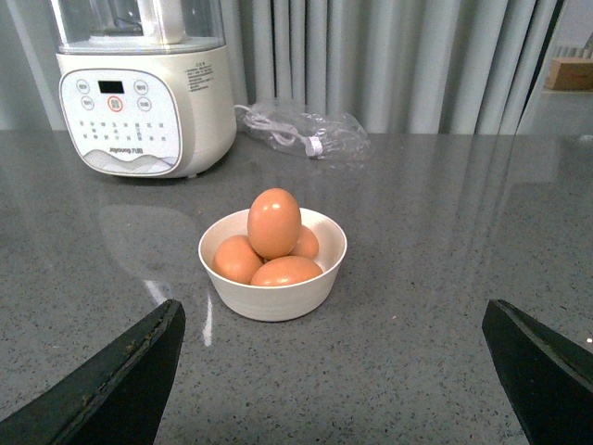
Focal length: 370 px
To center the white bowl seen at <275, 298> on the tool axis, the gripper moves 23mm to the left and 101mm down.
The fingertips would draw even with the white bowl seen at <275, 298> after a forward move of 121mm.
